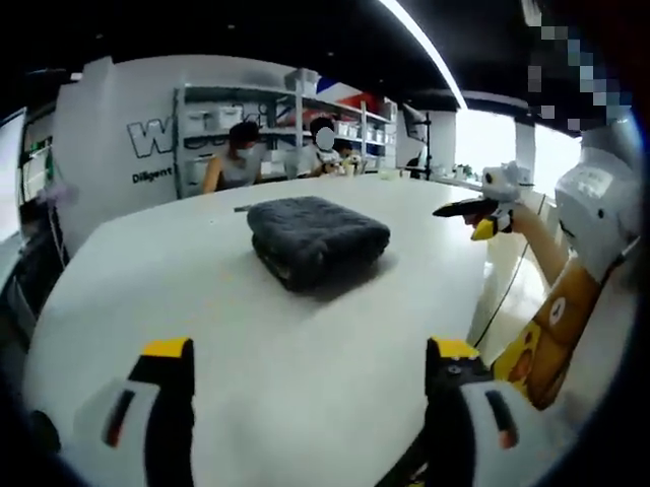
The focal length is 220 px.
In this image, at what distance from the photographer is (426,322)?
0.204 m

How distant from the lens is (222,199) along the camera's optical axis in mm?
837

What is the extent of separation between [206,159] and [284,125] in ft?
6.044

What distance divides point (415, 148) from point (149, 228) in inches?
245.34

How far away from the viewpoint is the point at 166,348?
0.077 metres

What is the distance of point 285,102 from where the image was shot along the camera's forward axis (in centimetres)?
319.5

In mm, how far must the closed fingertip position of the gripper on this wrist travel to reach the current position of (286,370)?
69

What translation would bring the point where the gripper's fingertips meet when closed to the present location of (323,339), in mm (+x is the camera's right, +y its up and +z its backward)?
(6, -41, -67)

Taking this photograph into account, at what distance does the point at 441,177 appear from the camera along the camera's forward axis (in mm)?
3368

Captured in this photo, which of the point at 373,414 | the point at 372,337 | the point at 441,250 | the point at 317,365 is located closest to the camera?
the point at 373,414

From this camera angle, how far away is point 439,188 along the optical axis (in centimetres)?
123.7

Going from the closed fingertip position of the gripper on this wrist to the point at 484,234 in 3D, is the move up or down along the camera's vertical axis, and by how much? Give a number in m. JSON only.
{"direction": "up", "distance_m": 0.064}

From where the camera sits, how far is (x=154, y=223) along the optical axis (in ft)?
1.821

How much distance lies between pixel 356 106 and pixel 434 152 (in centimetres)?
271.2

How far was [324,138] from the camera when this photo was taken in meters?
2.043

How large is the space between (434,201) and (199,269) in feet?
2.924

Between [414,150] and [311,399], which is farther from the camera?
[414,150]

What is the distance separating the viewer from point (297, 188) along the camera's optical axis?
1043 mm

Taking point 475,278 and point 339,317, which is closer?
point 339,317

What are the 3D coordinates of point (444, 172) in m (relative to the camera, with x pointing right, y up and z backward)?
(2.498, 1.412, -3.607)

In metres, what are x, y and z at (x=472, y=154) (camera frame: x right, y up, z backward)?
(4.221, 2.446, -4.418)

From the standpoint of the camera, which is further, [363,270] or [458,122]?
[458,122]

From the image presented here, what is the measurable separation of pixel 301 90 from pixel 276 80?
30.11 inches

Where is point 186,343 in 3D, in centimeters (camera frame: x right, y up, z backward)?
(-7.1, -5.3, -8.9)

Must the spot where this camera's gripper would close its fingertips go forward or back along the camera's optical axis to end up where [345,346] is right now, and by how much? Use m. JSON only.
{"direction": "forward", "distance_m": 0.058}

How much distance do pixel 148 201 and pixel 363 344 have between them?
3.016 metres

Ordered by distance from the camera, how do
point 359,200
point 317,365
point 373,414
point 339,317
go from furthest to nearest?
point 359,200, point 339,317, point 317,365, point 373,414
